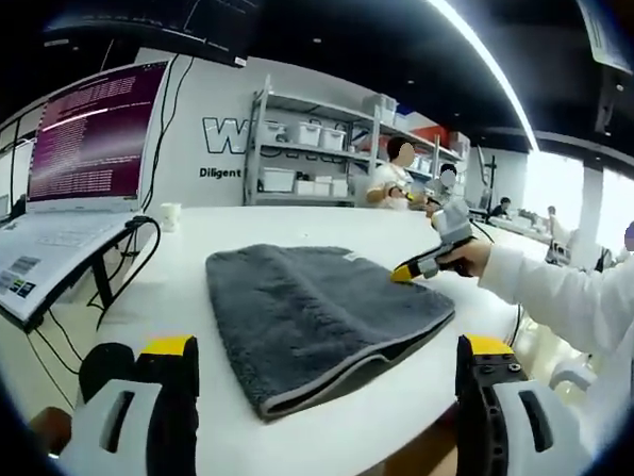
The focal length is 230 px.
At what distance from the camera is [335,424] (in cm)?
14.2

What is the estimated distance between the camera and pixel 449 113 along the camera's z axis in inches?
144.95

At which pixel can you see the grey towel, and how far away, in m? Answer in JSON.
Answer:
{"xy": [315, 315], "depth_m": 0.248}

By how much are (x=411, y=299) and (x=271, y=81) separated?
3.126 m

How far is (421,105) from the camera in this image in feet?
11.872

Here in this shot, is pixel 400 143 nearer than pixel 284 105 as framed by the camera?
Yes

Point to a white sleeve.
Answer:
[560,299]

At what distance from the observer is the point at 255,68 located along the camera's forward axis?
2.267 meters

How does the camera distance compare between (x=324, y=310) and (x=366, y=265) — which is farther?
(x=366, y=265)

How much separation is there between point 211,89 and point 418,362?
120.36 inches

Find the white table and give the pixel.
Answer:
[299,438]

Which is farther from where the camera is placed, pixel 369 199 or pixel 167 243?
pixel 369 199

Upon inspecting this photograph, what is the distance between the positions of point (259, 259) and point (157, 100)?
0.322 metres

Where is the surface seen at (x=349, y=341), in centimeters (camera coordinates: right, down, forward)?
(3.2, 10.3, 20.7)

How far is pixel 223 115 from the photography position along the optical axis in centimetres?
230.3

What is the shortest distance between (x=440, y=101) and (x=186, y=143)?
4.311m

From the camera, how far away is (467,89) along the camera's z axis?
8.420 feet

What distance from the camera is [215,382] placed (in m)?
0.169

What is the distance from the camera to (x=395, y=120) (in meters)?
2.946

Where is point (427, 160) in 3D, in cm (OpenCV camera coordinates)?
(190.7, -136.3, 343.6)
